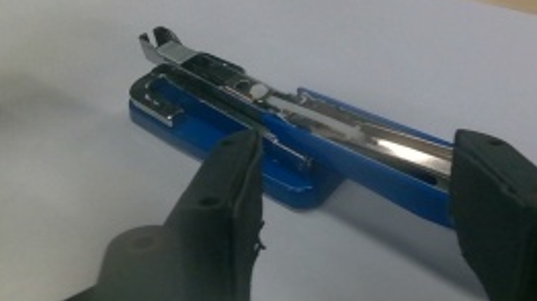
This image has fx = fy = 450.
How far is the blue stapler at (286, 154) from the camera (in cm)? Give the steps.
Actual span ≈ 4.8 cm
Edges: (270, 194), (312, 92)
Span in the image = √((312 - 270)² + (194 - 92)²) = 110 px
Distance from the camera = focal length × actual span / span in the image = 450 × 4.8 / 110 = 19.6 cm
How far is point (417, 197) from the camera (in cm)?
15.3
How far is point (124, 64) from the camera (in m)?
0.30
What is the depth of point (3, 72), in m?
0.31
